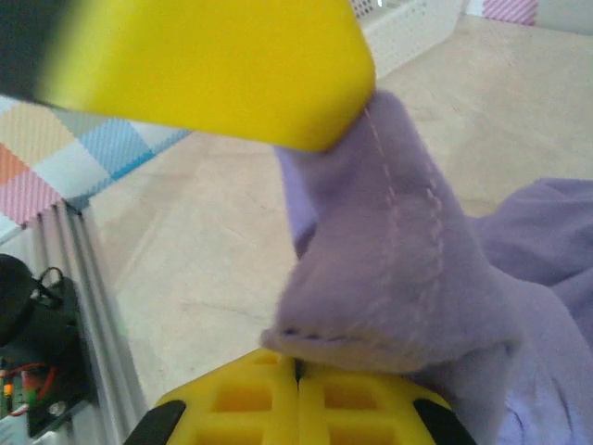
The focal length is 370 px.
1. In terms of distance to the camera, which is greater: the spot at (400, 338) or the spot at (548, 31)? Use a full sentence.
In this photo, of the spot at (400, 338) and the spot at (548, 31), the more distant one is the spot at (548, 31).
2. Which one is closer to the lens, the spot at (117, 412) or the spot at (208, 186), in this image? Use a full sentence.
Between the spot at (117, 412) and the spot at (208, 186), the one closer to the camera is the spot at (117, 412).
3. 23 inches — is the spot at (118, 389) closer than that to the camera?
Yes
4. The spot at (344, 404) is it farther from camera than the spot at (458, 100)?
No
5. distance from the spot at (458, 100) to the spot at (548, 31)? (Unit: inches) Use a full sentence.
The straight-line distance between the spot at (458, 100) and the spot at (548, 31) is 7.4 inches.
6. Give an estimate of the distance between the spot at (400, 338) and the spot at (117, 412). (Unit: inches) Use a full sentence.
The 3D distance between the spot at (400, 338) and the spot at (117, 412) comes to 15.0 inches.
